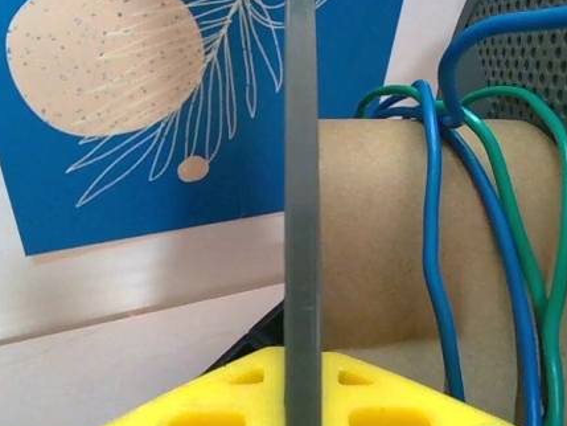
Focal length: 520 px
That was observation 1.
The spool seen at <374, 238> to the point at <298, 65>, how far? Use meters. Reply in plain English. The distance is about 0.059 m.
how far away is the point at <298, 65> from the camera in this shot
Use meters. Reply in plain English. Roughly 0.061 m.
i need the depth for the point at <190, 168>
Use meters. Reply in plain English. About 0.587 m from the camera.
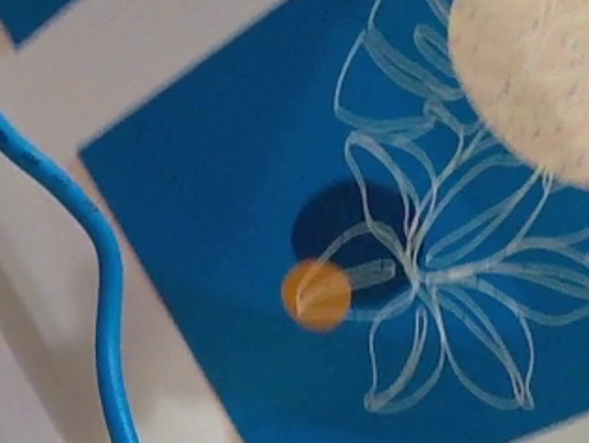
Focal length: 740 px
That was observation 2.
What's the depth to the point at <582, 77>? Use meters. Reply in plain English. 0.603 m or so.
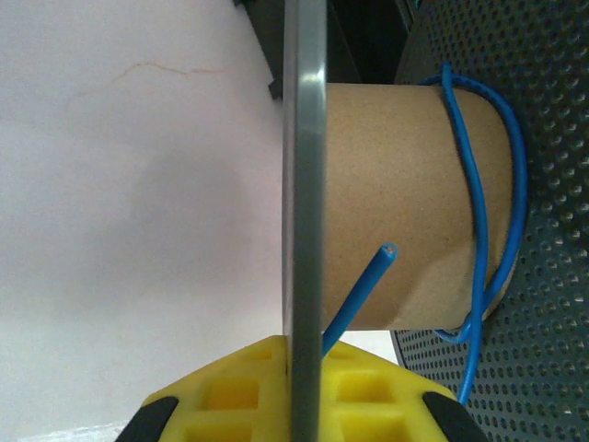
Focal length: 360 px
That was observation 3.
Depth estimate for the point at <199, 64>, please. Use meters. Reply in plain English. 0.314 m or so.
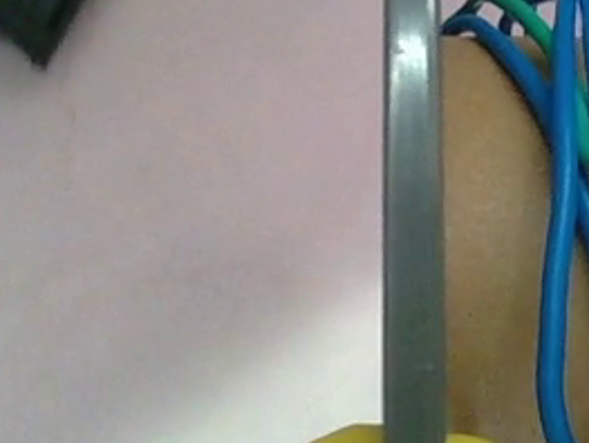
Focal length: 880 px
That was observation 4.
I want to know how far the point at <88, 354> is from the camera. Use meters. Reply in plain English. About 0.389 m.
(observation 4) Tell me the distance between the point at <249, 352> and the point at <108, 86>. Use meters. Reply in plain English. Somewhere around 0.136 m.
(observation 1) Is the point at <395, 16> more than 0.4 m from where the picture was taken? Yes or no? yes
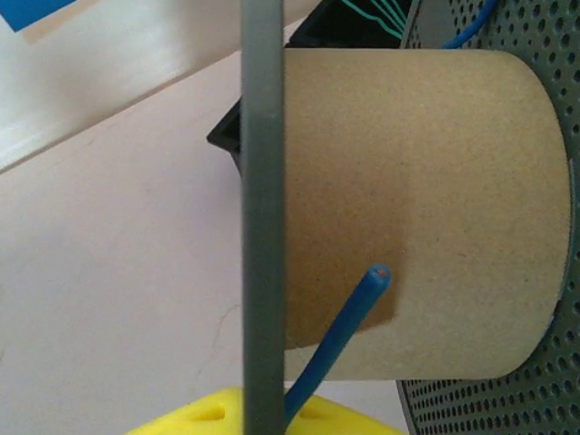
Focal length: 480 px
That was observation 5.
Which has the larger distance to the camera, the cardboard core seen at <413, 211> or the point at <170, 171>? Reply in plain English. The point at <170, 171> is farther.
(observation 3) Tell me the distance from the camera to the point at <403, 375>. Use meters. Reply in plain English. Approximately 0.070 m.
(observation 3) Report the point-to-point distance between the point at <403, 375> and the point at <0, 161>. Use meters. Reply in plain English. It comes to 0.298 m.
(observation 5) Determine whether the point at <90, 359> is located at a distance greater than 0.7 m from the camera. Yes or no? no
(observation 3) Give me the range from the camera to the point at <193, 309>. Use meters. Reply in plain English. The point at <193, 309> sits about 0.305 m away.
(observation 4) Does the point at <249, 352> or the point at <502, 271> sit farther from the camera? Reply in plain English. The point at <249, 352> is the farther one.
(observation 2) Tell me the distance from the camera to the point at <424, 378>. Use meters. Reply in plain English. Roughly 0.648 m from the viewpoint.
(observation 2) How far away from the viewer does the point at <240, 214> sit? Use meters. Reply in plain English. Depth: 0.665 m.
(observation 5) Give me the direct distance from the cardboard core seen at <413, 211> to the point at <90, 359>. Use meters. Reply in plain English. Around 0.378 m.
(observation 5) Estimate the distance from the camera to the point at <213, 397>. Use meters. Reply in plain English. The depth is 0.085 m.
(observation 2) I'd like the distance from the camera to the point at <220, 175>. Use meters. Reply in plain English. Around 0.665 m.
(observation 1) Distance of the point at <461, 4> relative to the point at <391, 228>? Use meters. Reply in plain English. 0.547 m
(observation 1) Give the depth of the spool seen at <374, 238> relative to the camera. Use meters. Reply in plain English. Estimated at 0.112 m.
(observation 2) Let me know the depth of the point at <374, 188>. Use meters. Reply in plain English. It's roughly 0.641 m from the lens.
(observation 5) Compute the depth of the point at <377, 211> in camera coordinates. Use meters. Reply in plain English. About 0.093 m.
